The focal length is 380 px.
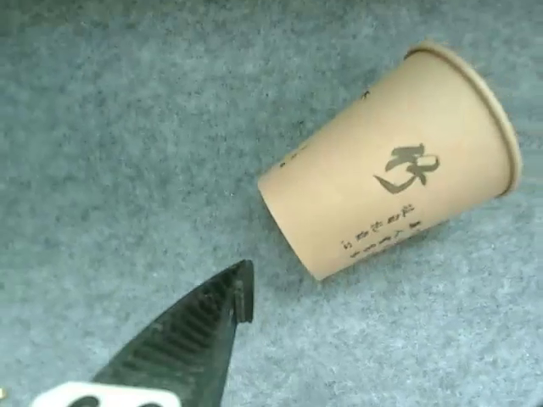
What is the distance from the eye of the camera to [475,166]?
0.140 meters

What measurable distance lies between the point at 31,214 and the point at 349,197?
17.7 centimetres

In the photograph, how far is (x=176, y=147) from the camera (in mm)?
214

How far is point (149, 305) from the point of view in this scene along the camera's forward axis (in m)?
0.212

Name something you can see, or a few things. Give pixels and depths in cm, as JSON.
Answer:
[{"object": "tipped paper cup", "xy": [392, 162], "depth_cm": 14.3}]

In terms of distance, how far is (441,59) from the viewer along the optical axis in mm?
143

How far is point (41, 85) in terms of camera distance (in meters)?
0.218

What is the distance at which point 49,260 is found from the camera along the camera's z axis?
0.704 feet

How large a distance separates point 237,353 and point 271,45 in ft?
0.558

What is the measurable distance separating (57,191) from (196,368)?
0.171 meters

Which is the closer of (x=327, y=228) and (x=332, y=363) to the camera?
(x=327, y=228)

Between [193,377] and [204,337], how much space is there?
0.014m

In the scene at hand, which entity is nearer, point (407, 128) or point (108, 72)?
point (407, 128)

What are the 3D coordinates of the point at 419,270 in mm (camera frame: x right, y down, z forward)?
(81, 39, 208)

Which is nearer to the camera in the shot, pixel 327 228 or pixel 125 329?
pixel 327 228

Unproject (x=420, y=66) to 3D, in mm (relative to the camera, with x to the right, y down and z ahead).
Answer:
(58, -51, 148)

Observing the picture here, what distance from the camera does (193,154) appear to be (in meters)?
0.214

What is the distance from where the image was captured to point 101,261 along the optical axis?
0.213m
